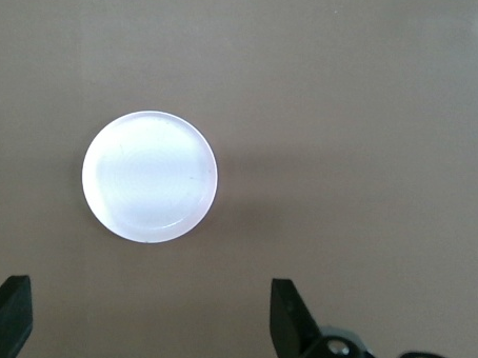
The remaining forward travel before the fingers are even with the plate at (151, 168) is 0.41m.
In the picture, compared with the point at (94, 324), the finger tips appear higher.
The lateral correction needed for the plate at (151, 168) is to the left.
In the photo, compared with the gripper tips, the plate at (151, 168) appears higher.
